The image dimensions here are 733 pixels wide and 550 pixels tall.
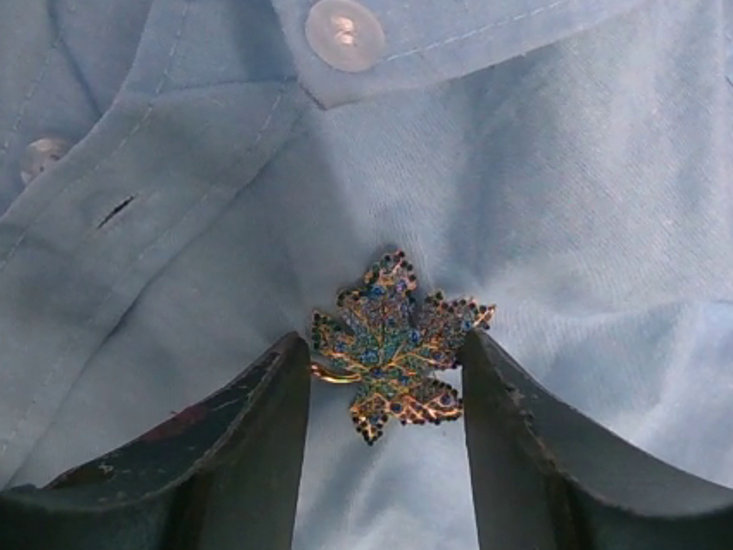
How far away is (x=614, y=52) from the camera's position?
0.122 m

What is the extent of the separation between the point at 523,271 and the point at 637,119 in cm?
4.0

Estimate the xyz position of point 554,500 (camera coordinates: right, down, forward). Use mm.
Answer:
(19, 22, 67)

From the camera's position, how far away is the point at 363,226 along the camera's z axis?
0.139m

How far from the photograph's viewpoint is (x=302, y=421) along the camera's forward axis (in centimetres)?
13.5

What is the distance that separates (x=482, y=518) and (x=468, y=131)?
0.075 m

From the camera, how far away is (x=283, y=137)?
122 mm

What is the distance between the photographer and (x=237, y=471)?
0.266ft

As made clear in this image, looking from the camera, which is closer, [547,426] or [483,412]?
[547,426]

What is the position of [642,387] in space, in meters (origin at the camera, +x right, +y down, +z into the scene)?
(0.069, 0.028, 0.165)

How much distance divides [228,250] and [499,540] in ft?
0.241

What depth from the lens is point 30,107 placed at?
0.119m

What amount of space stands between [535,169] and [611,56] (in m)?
0.026

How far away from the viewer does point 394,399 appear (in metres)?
0.150

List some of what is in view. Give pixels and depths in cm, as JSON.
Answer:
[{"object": "brooch", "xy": [395, 349], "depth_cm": 14.7}, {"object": "collar button", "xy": [344, 33], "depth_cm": 9.8}]

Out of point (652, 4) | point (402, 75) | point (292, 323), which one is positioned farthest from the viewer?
point (292, 323)

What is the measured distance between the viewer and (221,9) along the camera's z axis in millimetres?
111

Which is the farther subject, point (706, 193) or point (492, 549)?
point (706, 193)
